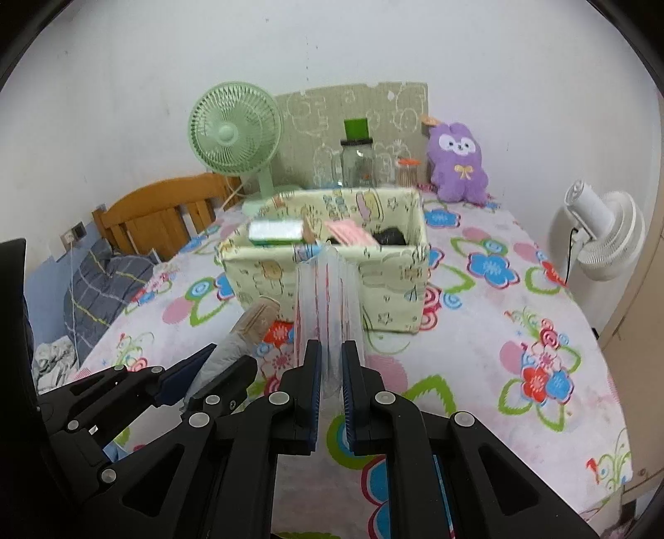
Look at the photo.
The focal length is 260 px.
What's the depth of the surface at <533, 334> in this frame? 8.2 in
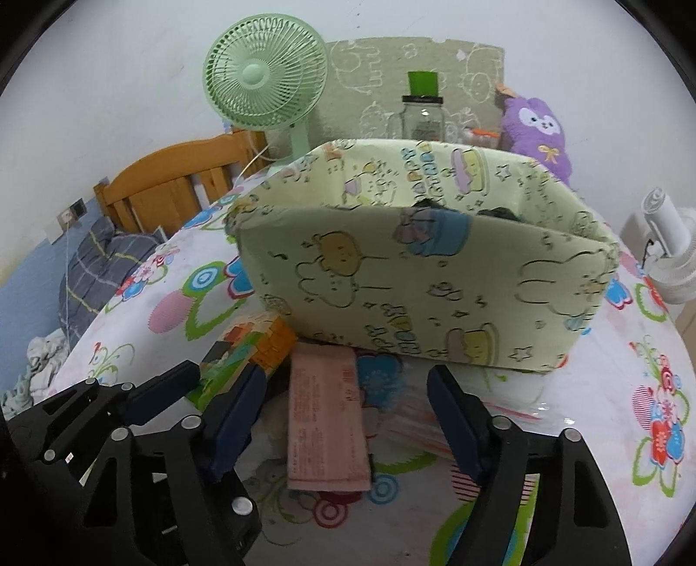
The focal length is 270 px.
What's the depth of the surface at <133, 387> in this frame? 4.0 in
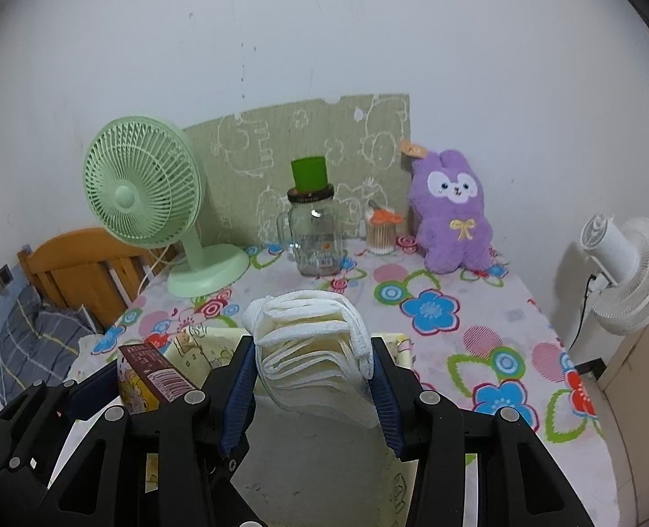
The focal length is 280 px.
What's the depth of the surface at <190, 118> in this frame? 18.2 in
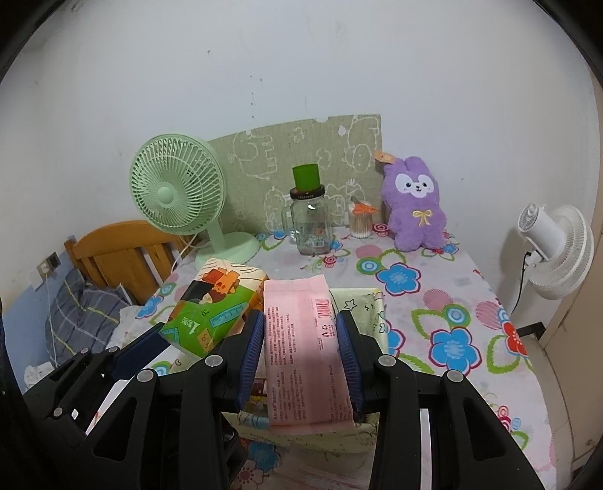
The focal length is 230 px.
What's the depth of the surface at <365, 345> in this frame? 3.5 in
